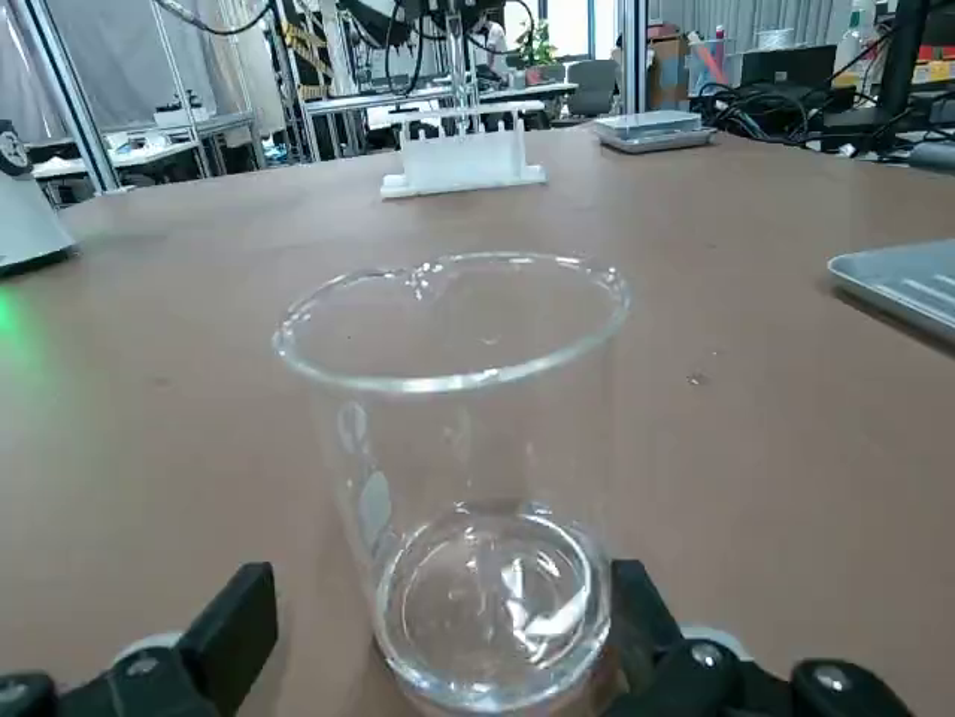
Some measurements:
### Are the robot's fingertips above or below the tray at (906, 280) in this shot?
below

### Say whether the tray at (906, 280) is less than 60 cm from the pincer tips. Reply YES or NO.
YES

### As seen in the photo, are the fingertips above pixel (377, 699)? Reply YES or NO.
YES

